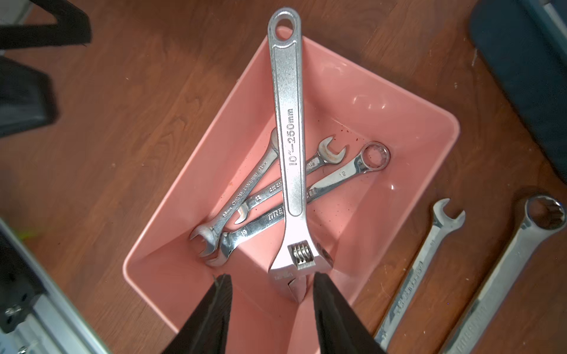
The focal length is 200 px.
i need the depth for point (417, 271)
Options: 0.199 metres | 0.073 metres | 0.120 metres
0.199 metres
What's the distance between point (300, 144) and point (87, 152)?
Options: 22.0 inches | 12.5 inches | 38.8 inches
12.5 inches
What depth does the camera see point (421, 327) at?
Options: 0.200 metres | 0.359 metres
0.200 metres
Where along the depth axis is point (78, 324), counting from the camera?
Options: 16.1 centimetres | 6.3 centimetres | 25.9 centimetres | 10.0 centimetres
25.9 centimetres
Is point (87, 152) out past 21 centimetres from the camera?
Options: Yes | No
Yes
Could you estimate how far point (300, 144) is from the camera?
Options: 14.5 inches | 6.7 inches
6.7 inches
